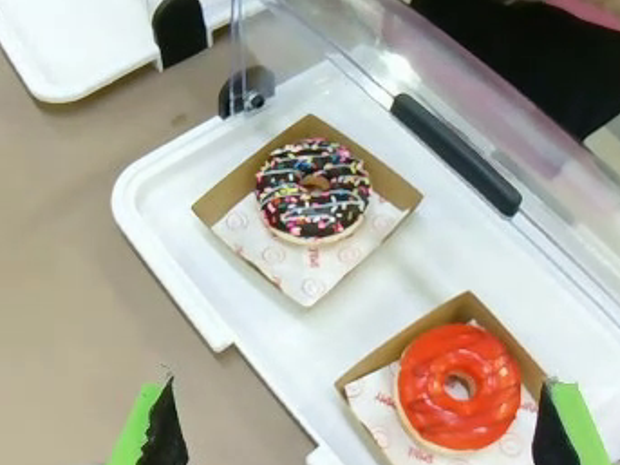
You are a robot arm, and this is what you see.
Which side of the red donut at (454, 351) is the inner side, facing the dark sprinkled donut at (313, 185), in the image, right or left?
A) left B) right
A

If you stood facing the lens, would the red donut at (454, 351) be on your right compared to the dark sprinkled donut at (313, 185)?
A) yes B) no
B

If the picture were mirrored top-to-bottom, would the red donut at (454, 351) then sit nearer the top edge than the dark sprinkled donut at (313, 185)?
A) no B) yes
B

